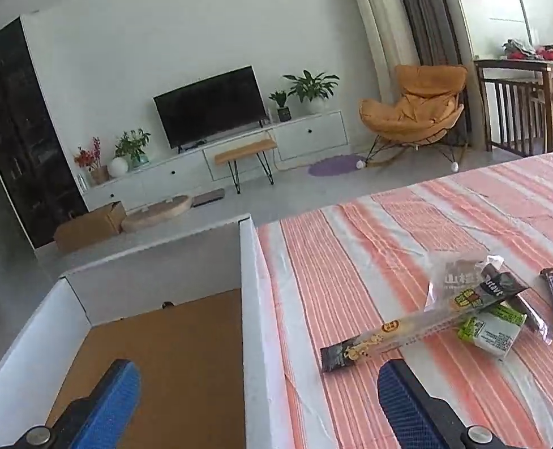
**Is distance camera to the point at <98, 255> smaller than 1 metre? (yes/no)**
No

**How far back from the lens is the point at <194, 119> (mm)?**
2842 millimetres

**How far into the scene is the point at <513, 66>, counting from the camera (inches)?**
67.1 inches

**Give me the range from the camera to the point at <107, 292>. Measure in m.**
0.477 metres

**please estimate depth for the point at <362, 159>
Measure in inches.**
101.9 inches

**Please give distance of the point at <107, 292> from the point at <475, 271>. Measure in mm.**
501 millimetres

